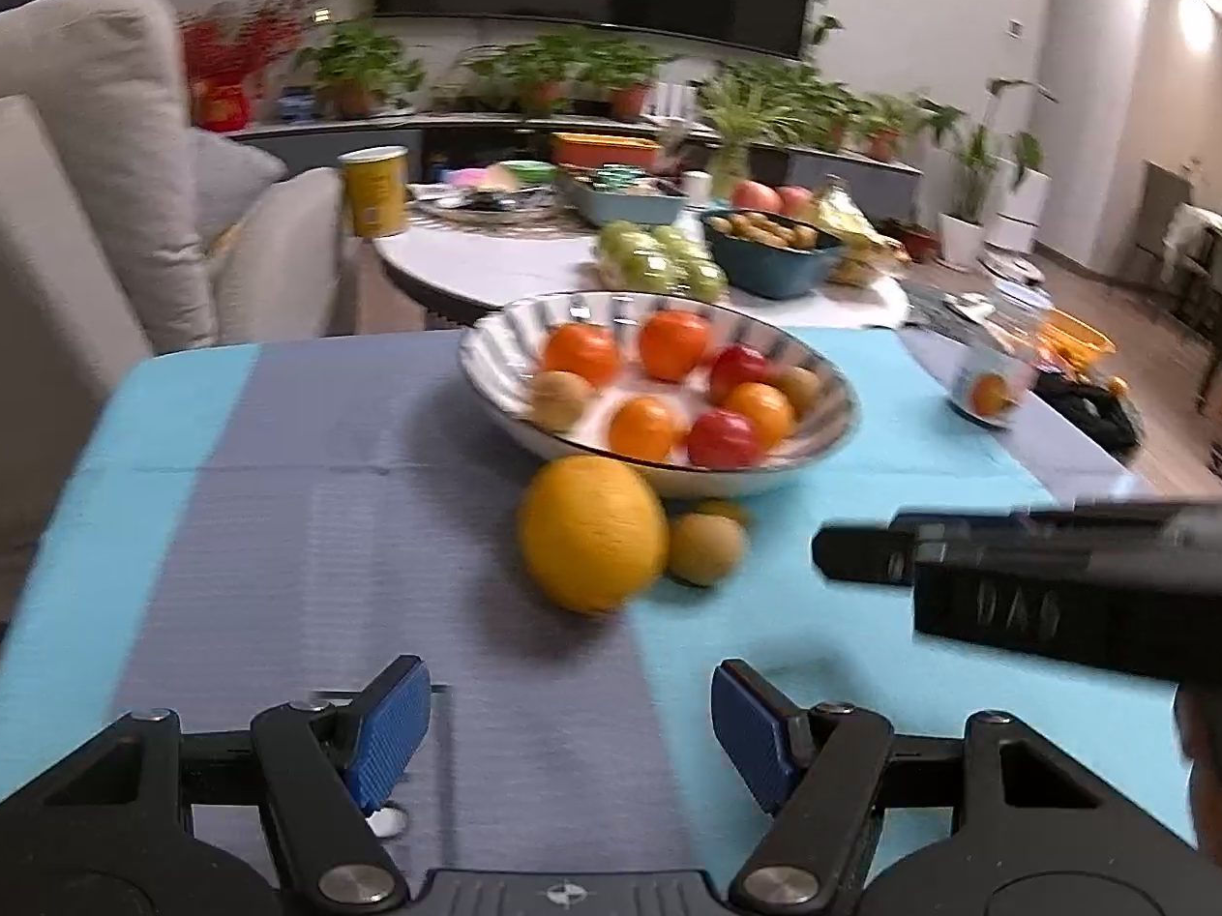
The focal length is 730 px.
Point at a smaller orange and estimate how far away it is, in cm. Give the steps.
Pixel: (761, 403)
Opposite edges: (740, 385), (787, 437)
Span in the image = sqrt((787 - 740)^2 + (437 - 385)^2) = 70 px
Real span ≈ 3.1 cm
Depth = focal length * real span / span in the image = 730 * 3.1 / 70 = 32.3 cm
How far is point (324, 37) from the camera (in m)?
1.898
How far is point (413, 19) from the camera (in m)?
2.007
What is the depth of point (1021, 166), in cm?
245.3
